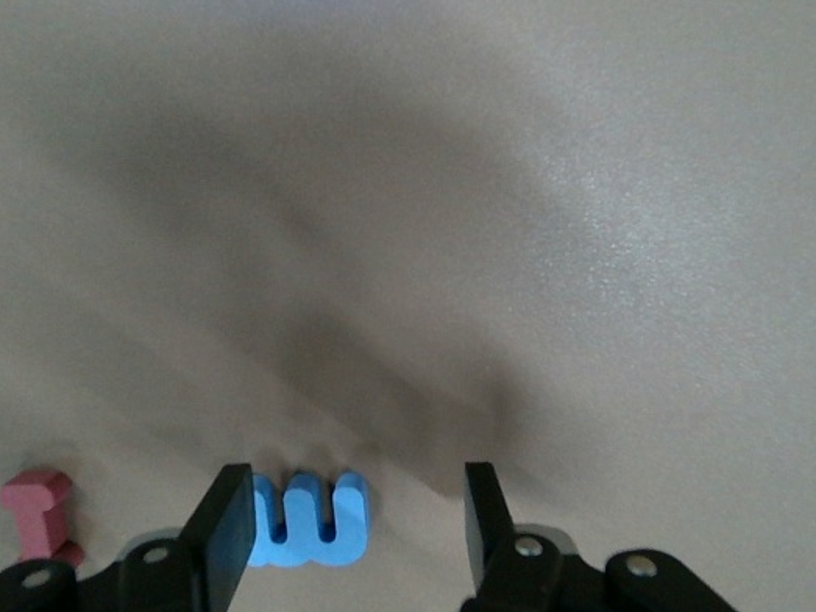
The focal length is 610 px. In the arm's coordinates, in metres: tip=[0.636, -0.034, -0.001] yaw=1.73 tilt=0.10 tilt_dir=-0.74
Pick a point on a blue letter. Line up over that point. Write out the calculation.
Blue letter: at (308, 520)
Going straight down, the gripper lands at: (358, 489)
Error right in the image ≈ -0.013 m
Error up in the image ≈ -0.007 m
Image right, in the arm's axes = (cos(yaw), sin(yaw)) = (cos(1.73), sin(1.73)) = (-0.159, 0.987)
Image up, in the arm's axes = (-sin(yaw), cos(yaw)) = (-0.987, -0.159)
Move = error right × image right + error up × image up = -0.013 × (-0.159, 0.987) + (-0.007) × (-0.987, -0.159) = (0.009, -0.012) m
Target = tip + move = (0.636, -0.034) + (0.009, -0.012) = (0.645, -0.046) m
Length of the move = √(0.009² + (-0.012)²) = 0.015 m
Lined up to begin with (within 0.02 m)? 0.015 < 0.02, so yes
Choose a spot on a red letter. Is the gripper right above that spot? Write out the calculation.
Red letter: at (39, 509)
Going straight down, the gripper lands at: (358, 489)
Error right in the image ≈ -0.090 m
Error up in the image ≈ -0.007 m
Image right, in the arm's axes = (cos(yaw), sin(yaw)) = (cos(1.73), sin(1.73)) = (-0.159, 0.987)
Image up, in the arm's axes = (-sin(yaw), cos(yaw)) = (-0.987, -0.159)
Move = error right × image right + error up × image up = -0.090 × (-0.159, 0.987) + (-0.007) × (-0.987, -0.159) = (0.021, -0.088) m
Target = tip + move = (0.636, -0.034) + (0.021, -0.088) = (0.657, -0.122) m
Length of the move = √(0.021² + (-0.088)²) = 0.090 m
Lined up (within 0.02 m)? 0.090 ≥ 0.02, so no
